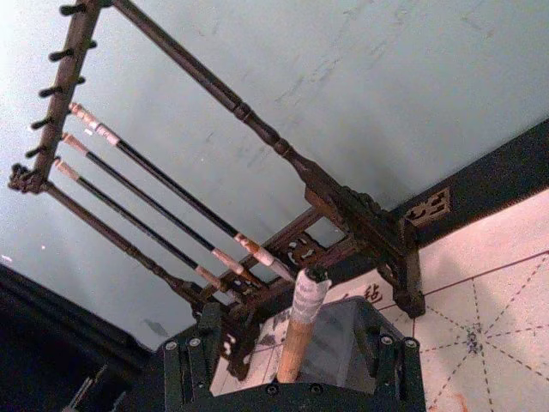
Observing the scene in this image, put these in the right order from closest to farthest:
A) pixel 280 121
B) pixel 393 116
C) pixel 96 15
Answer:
pixel 96 15, pixel 393 116, pixel 280 121

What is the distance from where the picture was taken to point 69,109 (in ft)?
1.058

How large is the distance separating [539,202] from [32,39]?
0.556 metres

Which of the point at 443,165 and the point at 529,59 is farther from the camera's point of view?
the point at 443,165

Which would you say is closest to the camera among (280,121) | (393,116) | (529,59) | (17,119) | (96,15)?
(96,15)

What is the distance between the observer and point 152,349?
98.4 centimetres

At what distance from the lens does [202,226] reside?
0.537 metres

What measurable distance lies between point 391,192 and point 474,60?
0.158 meters

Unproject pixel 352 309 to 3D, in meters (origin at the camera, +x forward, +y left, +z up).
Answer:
(0.234, -0.056, -0.071)

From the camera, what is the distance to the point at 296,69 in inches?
13.29

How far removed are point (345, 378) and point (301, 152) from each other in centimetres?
25.8

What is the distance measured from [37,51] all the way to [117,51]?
0.124 metres

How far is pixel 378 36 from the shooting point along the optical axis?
297 mm

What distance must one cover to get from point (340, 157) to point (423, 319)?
0.642 feet

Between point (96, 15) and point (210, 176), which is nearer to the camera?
point (96, 15)

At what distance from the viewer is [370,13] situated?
0.945ft

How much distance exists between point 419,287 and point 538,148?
151 millimetres

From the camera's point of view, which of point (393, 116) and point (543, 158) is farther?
point (393, 116)

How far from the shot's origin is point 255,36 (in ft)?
1.077

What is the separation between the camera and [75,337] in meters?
0.899

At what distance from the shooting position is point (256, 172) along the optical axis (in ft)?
1.444

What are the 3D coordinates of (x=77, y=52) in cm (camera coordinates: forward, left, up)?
(26.9, 15.7, 12.4)

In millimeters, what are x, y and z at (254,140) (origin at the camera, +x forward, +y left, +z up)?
(408, 22, 80)
